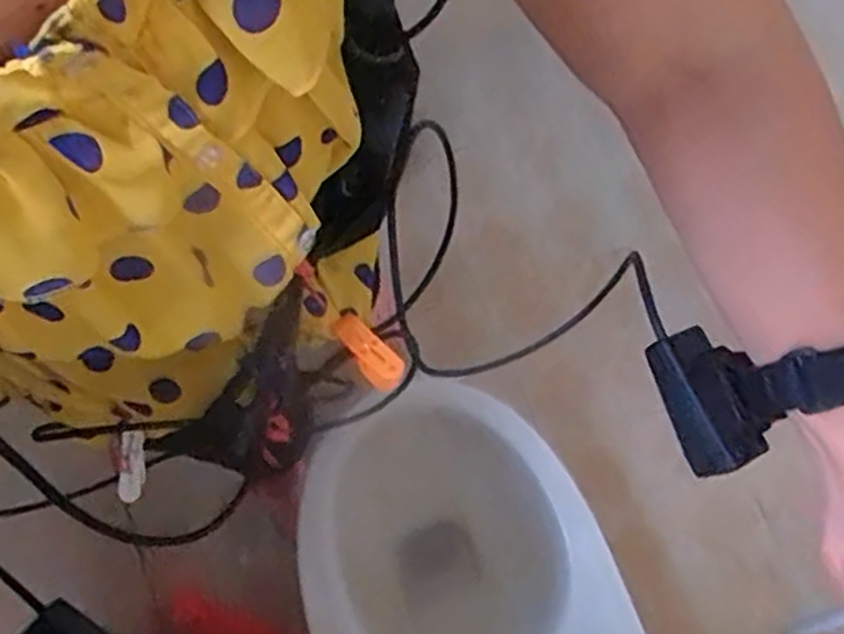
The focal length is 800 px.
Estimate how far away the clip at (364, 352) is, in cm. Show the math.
Opposite edges: (336, 320), (400, 384)
True size ≈ 5.9 cm
Size in pixels = √((400 - 336)² + (384 - 320)²) = 91 px
Distance from the camera = focal length × true size / size in pixels = 800 × 5.9 / 91 = 51.9 cm
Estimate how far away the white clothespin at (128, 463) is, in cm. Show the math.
Opposite edges: (130, 430), (131, 504)
True size ≈ 5.3 cm
Size in pixels = √((131 - 130)² + (504 - 430)²) = 74 px
Distance from the camera = focal length × true size / size in pixels = 800 × 5.3 / 74 = 57.3 cm
